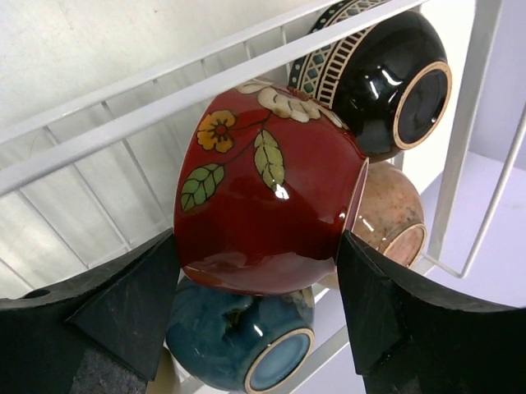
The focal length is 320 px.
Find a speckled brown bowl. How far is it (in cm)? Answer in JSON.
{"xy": [389, 221], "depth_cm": 24.7}
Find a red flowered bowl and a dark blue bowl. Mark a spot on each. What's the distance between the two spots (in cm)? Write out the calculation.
Red flowered bowl: at (274, 170), depth ≈ 12.4 cm
Dark blue bowl: at (240, 342), depth ≈ 20.5 cm
Difference in the image plane ≈ 10.5 cm
Depth difference = 20.5 − 12.4 = 8.1 cm
Distance = √(difference in the image plane² + depth difference²) = √(10.5² + 8.1²) = 13.3 cm
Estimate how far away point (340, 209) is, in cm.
13.4
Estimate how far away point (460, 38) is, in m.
0.361
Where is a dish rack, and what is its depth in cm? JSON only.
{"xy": [104, 131], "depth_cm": 10.6}
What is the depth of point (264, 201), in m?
0.123
